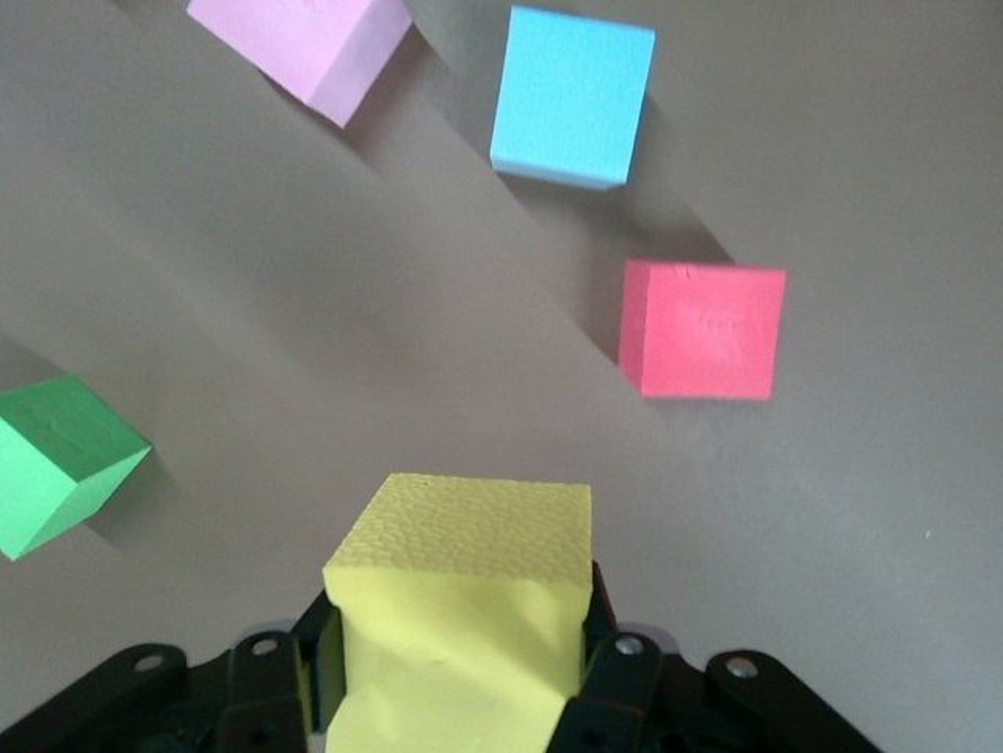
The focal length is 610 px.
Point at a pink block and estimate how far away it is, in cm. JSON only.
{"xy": [701, 325], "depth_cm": 27.5}
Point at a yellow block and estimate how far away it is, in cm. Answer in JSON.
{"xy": [458, 581], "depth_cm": 12.6}
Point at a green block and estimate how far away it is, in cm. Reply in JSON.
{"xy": [68, 451], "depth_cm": 30.9}
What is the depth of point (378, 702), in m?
0.134
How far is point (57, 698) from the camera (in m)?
0.098
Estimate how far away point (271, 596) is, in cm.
38.0
